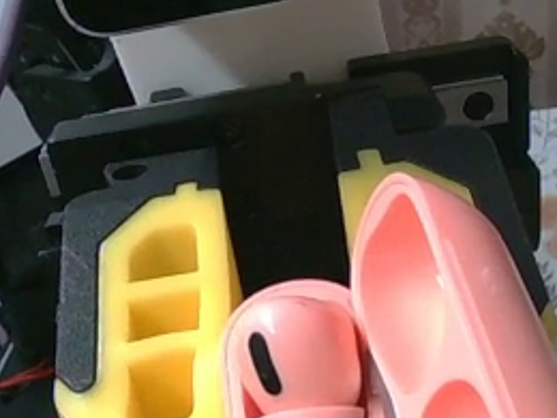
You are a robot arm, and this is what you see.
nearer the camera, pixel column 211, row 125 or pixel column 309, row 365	Pixel column 309, row 365
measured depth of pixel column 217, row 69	16.7 cm
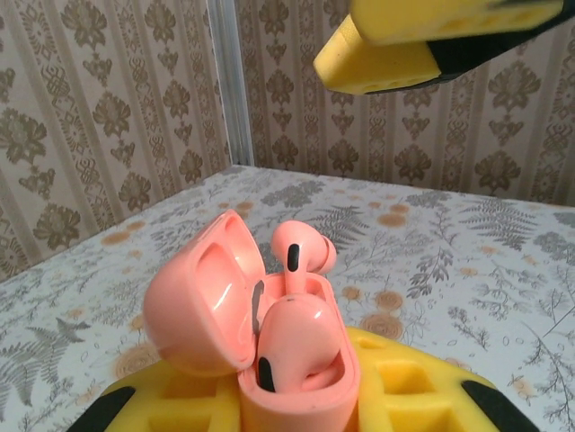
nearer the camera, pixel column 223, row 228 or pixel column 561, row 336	Pixel column 223, row 228
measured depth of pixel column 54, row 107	49.7 cm
